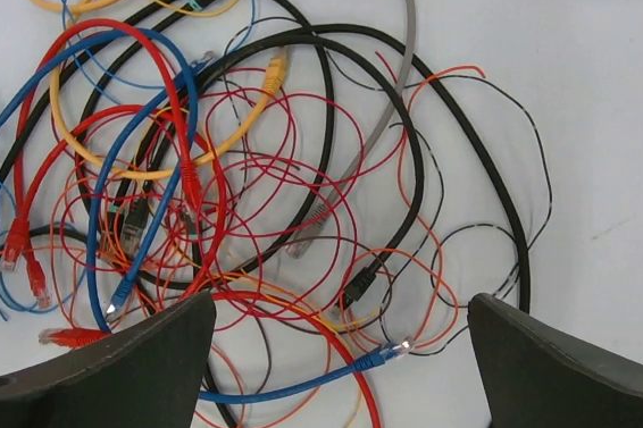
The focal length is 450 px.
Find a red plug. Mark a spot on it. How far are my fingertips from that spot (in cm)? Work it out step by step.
Where the fingertips would meet: at (339, 301), depth ≈ 14.9 cm
Red plug: at (18, 236), depth ≈ 34.5 cm
Ahead = object depth − fingertip depth = 34.5 − 14.9 = 19.6 cm
Right of the fingertips ≈ -25.4 cm
Down from the fingertips ≈ -2.8 cm
Distance = √(ahead² + right² + down²) = √(19.6² + (-25.4)² + (-2.8)²) = 32.2 cm
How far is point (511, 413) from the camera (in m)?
0.11
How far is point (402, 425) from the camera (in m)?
0.31
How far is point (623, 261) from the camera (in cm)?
29.2
